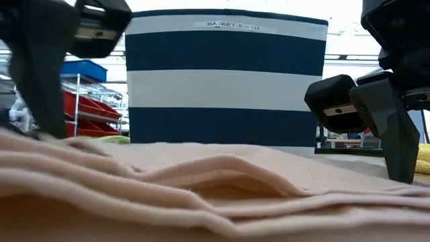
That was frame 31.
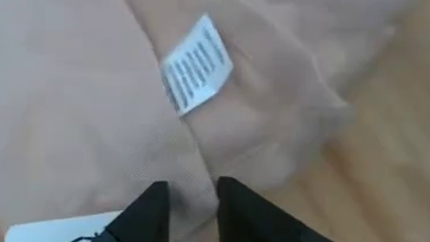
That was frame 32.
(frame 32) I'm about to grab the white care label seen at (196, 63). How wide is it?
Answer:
roughly 0.023 m
